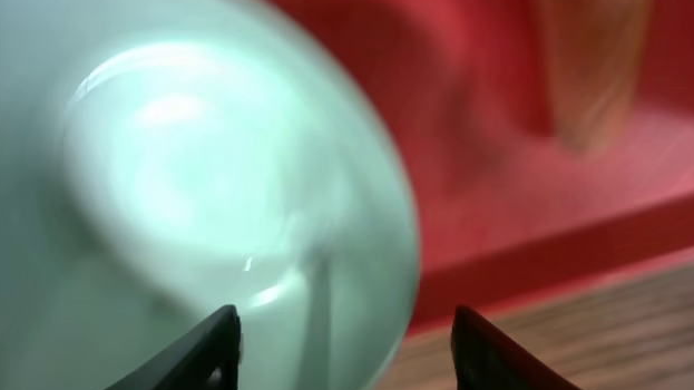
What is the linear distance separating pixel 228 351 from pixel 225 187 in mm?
49

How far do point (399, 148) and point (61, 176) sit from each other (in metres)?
0.104

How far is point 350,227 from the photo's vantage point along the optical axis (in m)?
0.118

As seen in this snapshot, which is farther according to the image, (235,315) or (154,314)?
(154,314)

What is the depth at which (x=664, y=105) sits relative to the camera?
0.361 ft

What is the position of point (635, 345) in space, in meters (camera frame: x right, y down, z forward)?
(0.125, 0.065, 0.154)

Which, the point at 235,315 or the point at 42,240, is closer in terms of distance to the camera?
the point at 235,315

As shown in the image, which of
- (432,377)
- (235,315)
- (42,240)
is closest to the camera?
(235,315)

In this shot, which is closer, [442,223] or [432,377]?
[442,223]

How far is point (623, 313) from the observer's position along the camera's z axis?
0.147 metres

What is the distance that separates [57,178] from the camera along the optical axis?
0.361 ft

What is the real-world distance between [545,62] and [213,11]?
0.093 m

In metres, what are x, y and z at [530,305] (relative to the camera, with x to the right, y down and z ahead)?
(0.074, 0.044, 0.143)

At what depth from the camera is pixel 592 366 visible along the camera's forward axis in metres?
0.158

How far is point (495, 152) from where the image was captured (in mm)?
115

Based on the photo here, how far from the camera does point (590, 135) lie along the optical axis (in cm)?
11.2

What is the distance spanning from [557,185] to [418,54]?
0.065 m

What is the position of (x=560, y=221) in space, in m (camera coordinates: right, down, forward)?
(0.075, 0.009, 0.126)

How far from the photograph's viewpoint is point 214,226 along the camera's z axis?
0.389 ft

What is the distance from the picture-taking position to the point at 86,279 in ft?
0.391

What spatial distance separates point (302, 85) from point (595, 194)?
10.4 cm

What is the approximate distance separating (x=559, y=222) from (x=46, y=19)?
6.50 inches

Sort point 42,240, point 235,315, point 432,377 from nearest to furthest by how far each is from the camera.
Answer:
point 235,315
point 42,240
point 432,377
